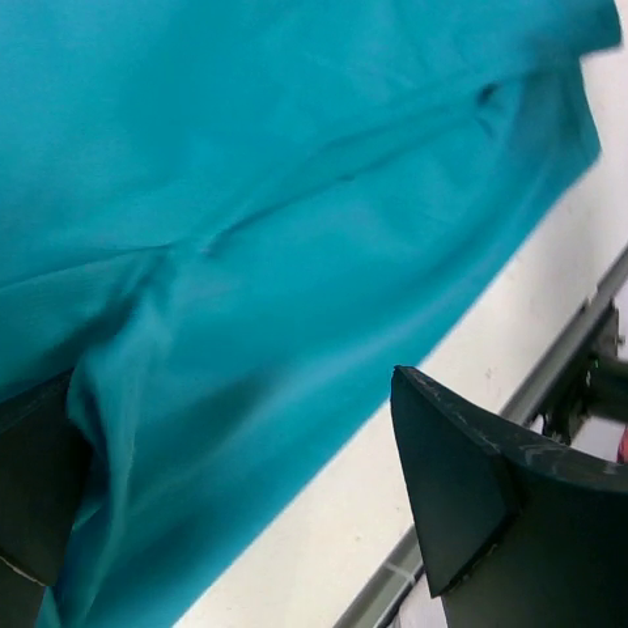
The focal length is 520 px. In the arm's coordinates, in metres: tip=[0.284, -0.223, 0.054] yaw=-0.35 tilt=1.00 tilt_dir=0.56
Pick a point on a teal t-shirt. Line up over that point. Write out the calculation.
Teal t-shirt: pixel (230, 208)
Spot straight below the gripper: (170, 354)
Gap right in the picture ~ 0.027 m
Gap up in the picture ~ 0.050 m
Picture right, in the arm's axes = (cos(yaw), sin(yaw)) = (cos(-0.35), sin(-0.35)) = (0.939, -0.343)
Picture up, in the arm's axes = (-sin(yaw), cos(yaw)) = (0.343, 0.939)
Move = gap right * picture right + gap up * picture up = 0.027 * (0.939, -0.343) + 0.050 * (0.343, 0.939) = (0.043, 0.038) m
New position = tip + move = (0.284, -0.223) + (0.043, 0.038) = (0.327, -0.185) m
Distance to move = sqrt(0.043**2 + 0.038**2) = 0.057 m
Lined up already (within 0.02 m)? 0.057 >= 0.02, so no
